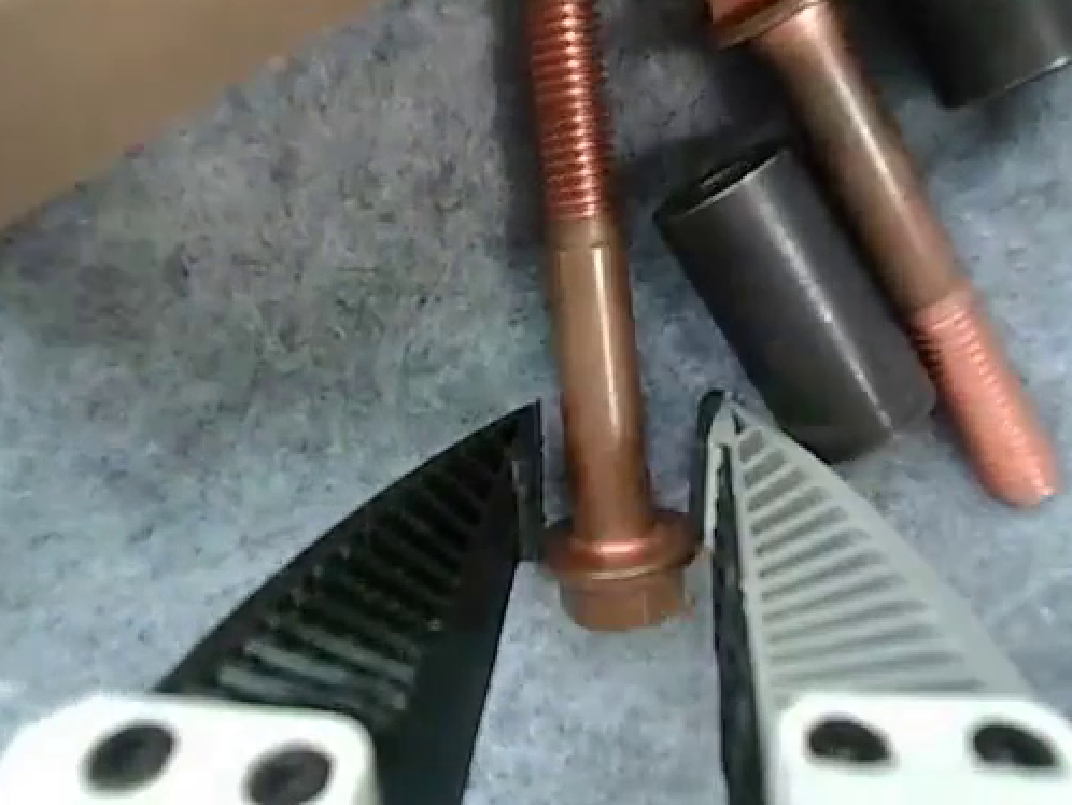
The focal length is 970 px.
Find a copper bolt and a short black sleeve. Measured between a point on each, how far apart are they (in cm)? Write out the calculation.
Copper bolt: pixel (597, 313), depth ≈ 10.6 cm
Short black sleeve: pixel (793, 300), depth ≈ 10.0 cm
Offset in the image plane ≈ 2.0 cm
Depth offset = 10.6 - 10.0 = 0.6 cm
Total distance = √(offset in the image plane² + depth offset²) = √(2.0² + 0.6²) = 2.1 cm
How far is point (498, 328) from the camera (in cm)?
11.7
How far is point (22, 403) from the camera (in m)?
0.122
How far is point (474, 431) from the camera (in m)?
0.114
